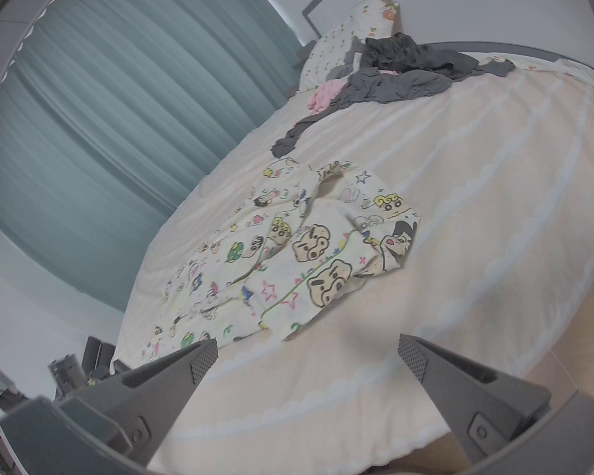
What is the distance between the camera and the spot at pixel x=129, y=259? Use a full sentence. Measured from the camera, the spot at pixel x=129, y=259 is 156.3 centimeters away.
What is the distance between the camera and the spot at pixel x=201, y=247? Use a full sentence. Looking through the camera, the spot at pixel x=201, y=247 is about 47.2 centimeters away.
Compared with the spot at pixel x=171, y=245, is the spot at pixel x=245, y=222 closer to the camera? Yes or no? yes
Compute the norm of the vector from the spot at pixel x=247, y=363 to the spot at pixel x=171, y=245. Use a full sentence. As the crow flies, the spot at pixel x=247, y=363 to the spot at pixel x=171, y=245 is 78.6 centimeters.
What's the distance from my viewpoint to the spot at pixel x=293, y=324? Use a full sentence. Relative to the camera, the spot at pixel x=293, y=324 sits at a depth of 19.2 centimeters.
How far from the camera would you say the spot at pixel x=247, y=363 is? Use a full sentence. The spot at pixel x=247, y=363 sits 20.5 centimeters from the camera.
